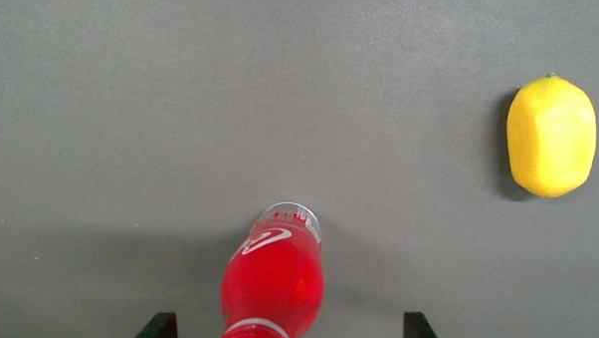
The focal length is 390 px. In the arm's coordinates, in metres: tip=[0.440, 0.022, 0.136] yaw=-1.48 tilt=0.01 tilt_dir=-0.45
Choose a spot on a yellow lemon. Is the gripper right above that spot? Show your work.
Yellow lemon: pixel (551, 130)
Going straight down, the gripper lands at: (286, 319)
Offset right in the picture: about 0.169 m
Offset up in the picture: about 0.075 m
Picture right, in the arm's axes = (cos(yaw), sin(yaw)) = (cos(-1.48), sin(-1.48)) = (0.091, -0.996)
Picture up, in the arm's axes = (-sin(yaw), cos(yaw)) = (0.996, 0.091)
Move = offset right * picture right + offset up * picture up = 0.169 * (0.091, -0.996) + 0.075 * (0.996, 0.091) = (0.090, -0.161) m
Target = tip + move = (0.440, 0.022) + (0.090, -0.161) = (0.530, -0.139) m
Distance to move = sqrt(0.090^2 + (-0.161)^2) = 0.184 m
Lined up (within 0.02 m)? 0.184 >= 0.02, so no
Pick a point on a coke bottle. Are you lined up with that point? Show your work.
Coke bottle: pixel (273, 277)
Going straight down, the gripper lands at: (286, 319)
Offset right in the picture: about -0.006 m
Offset up in the picture: about 0.014 m
Picture right, in the arm's axes = (cos(yaw), sin(yaw)) = (cos(-1.48), sin(-1.48)) = (0.091, -0.996)
Picture up, in the arm's axes = (-sin(yaw), cos(yaw)) = (0.996, 0.091)
Move = offset right * picture right + offset up * picture up = -0.006 * (0.091, -0.996) + 0.014 * (0.996, 0.091) = (0.013, 0.007) m
Target = tip + move = (0.440, 0.022) + (0.013, 0.007) = (0.453, 0.029) m
Distance to move = sqrt(0.013^2 + 0.007^2) = 0.015 m
Lined up (within 0.02 m)? 0.015 < 0.02, so yes
